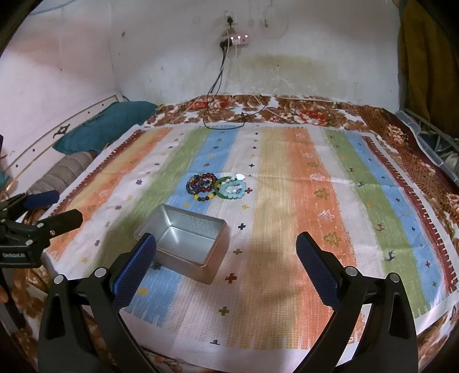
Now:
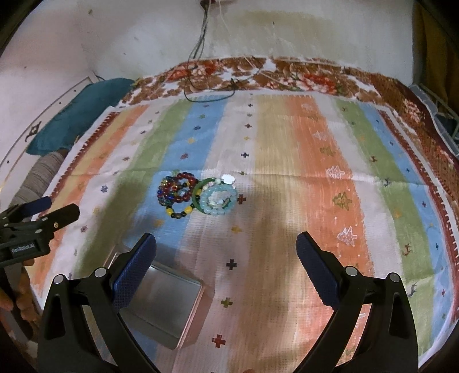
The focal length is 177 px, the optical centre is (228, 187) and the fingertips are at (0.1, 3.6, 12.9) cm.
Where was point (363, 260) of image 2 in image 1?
[340, 231]
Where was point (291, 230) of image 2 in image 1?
[283, 209]
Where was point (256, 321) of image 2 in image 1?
[259, 264]
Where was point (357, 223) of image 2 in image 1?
[334, 208]
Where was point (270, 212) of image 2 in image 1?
[268, 198]
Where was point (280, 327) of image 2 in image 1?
[278, 269]
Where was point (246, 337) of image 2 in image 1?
[252, 276]
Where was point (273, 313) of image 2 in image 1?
[271, 257]
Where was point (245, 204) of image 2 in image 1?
[251, 193]
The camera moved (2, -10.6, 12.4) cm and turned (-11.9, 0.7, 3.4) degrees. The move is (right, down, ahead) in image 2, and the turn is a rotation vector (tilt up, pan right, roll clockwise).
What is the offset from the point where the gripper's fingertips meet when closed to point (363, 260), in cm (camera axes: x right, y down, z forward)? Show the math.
Same point in image 1: (340, 231)
Lens distortion: too large to triangulate
Estimated depth: about 20.3 cm
Right of the camera: about 21.5 cm
Down from the camera: about 11.7 cm
From the fingertips = (right, down, depth) - fingertips = (21.5, 11.7, 20.3) - (0.1, 3.6, 12.9) = (21.4, 8.1, 7.4) cm
Is that point where the fingertips would close? no
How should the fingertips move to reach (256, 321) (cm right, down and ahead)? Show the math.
Same point in image 1: (259, 264)
Lens distortion: too large to triangulate
Estimated depth: about 17.9 cm
Right of the camera: about 3.5 cm
Down from the camera: about 17.3 cm
From the fingertips = (right, down, depth) - fingertips = (3.5, 17.3, 17.9) - (0.1, 3.6, 12.9) = (3.4, 13.7, 5.0) cm
Is that point where the fingertips would close? no
